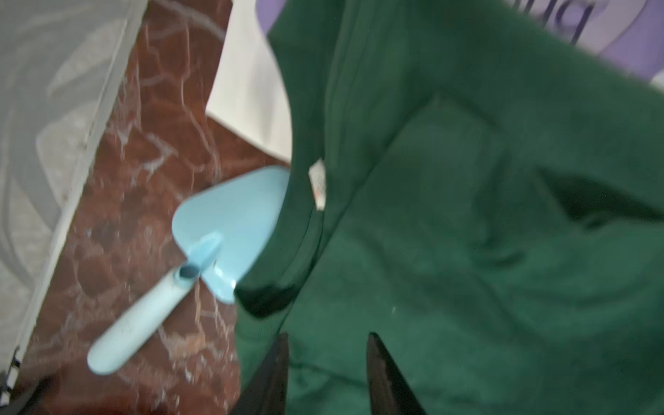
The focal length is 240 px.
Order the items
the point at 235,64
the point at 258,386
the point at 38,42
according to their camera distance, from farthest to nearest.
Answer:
1. the point at 38,42
2. the point at 235,64
3. the point at 258,386

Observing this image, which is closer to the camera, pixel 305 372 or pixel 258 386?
pixel 258 386

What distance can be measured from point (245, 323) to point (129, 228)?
128 mm

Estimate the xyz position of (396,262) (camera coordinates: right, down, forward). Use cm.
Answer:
(4.2, 3.4, 16.2)

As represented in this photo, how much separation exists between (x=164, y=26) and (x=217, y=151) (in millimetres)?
97

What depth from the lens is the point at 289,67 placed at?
0.356 feet

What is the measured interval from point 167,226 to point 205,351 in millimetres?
97

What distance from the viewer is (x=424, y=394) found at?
0.16m

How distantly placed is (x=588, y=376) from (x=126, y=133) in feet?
1.13

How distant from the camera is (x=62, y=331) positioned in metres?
0.20

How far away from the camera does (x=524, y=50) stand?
0.302ft

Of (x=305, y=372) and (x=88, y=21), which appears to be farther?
(x=88, y=21)

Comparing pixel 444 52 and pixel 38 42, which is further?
pixel 38 42

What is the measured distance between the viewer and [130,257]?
7.59 inches

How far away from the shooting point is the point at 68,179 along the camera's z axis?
25.1cm

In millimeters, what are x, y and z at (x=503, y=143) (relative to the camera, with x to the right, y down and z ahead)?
(73, -25, 106)

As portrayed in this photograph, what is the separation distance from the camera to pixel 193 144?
182 millimetres

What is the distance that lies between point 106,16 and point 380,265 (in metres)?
0.32

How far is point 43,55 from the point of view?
0.20 metres

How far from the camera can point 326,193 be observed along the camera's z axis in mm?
155

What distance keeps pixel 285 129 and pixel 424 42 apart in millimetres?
86

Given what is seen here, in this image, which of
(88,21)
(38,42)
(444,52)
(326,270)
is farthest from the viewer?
(88,21)

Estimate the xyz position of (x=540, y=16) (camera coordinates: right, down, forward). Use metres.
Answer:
(0.091, -0.078, 0.109)
